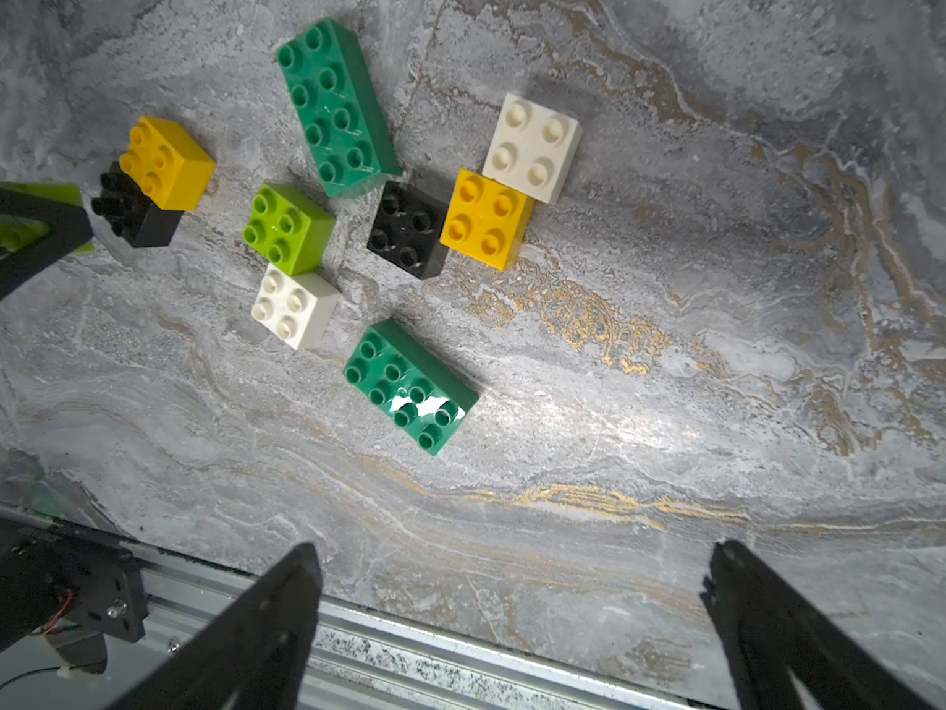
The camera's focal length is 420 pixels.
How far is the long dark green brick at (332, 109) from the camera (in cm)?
19.0
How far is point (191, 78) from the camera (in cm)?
22.4
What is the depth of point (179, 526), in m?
0.30
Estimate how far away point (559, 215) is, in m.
0.19
